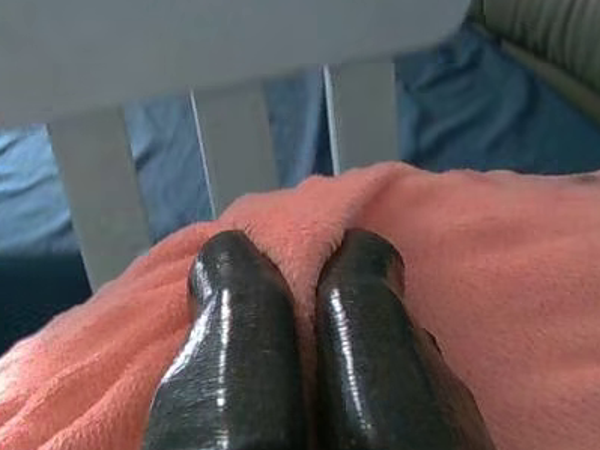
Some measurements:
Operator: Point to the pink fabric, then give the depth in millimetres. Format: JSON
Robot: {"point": [546, 307], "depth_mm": 106}
